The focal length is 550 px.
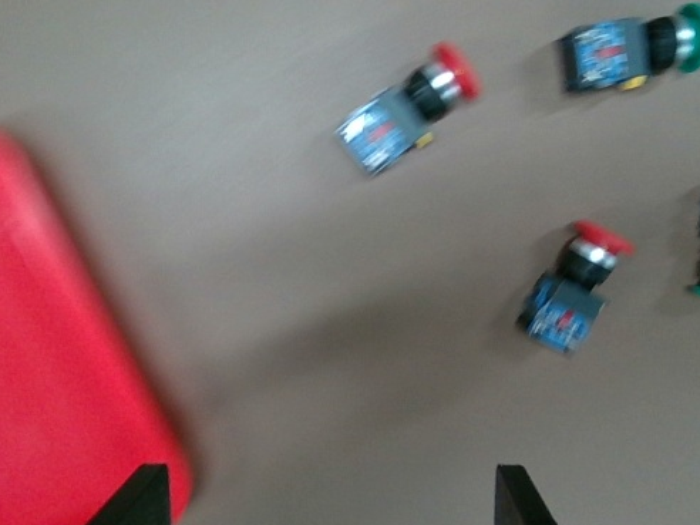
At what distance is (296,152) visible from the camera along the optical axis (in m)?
0.331

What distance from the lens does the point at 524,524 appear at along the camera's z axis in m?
0.118

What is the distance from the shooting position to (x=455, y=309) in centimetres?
35.5

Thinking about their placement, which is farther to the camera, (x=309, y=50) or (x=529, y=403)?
(x=529, y=403)

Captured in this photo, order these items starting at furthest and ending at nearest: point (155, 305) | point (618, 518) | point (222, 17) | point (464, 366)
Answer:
point (618, 518), point (464, 366), point (155, 305), point (222, 17)

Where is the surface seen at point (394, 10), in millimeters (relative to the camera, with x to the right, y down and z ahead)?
(26, -146, 320)

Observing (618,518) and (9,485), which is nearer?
(9,485)

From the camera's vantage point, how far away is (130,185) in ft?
1.073

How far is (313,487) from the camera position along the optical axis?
369mm

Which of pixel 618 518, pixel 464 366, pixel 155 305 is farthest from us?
pixel 618 518

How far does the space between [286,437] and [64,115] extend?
0.775 ft

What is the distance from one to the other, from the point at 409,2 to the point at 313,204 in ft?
0.427

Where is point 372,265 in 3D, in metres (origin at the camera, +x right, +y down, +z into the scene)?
(0.014, 0.002, 0.346)

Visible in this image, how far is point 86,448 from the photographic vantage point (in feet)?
1.156

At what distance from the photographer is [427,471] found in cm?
37.3

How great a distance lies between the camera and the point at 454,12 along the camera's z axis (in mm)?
322

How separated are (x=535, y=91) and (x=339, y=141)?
0.407 feet

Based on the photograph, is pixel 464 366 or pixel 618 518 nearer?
pixel 464 366

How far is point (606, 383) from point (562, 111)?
0.609 feet

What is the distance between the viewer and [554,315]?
33.0cm

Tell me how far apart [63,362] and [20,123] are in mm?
143

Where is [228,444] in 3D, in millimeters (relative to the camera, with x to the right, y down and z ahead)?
(-79, 119, 360)

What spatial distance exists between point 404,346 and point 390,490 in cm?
10.3
